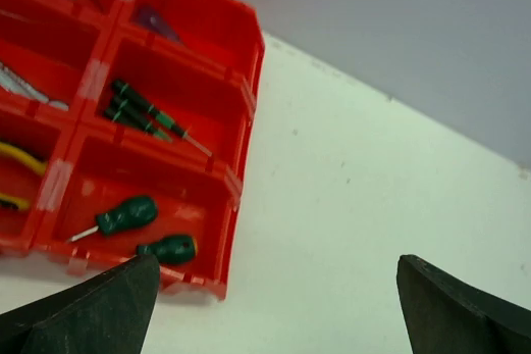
jaw tips to the red organiser tray seen at column 75, row 40 forward along the gripper's axis: 12 in
the green-handled screwdriver seen at column 137, row 212 distance from fingertips: 11 in
